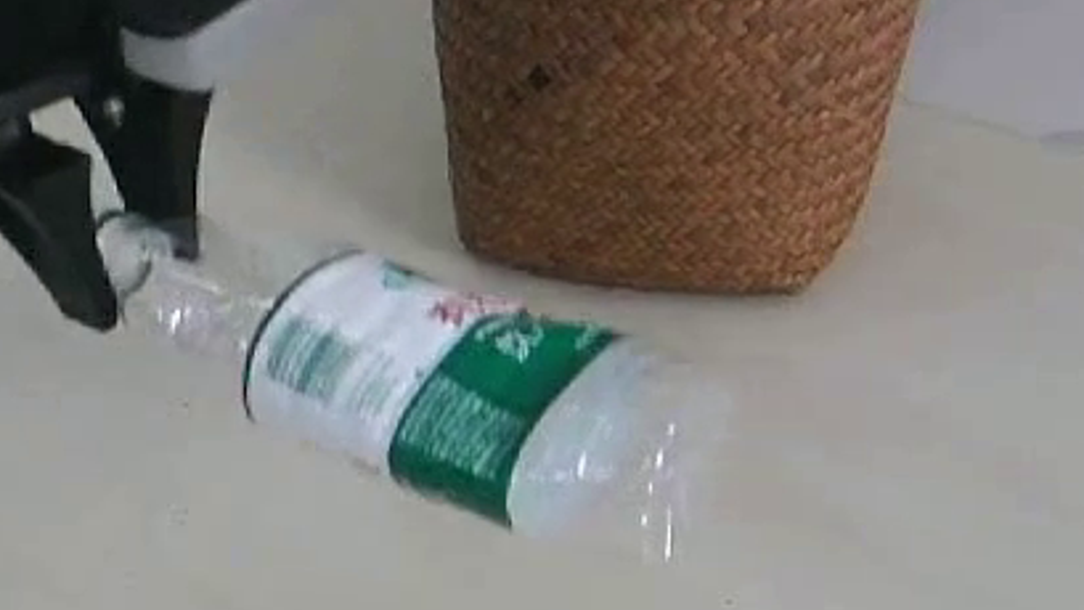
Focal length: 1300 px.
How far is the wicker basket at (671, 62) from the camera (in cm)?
53.7
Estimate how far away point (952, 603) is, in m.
0.451
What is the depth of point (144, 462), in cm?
51.9
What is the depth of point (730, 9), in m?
0.475
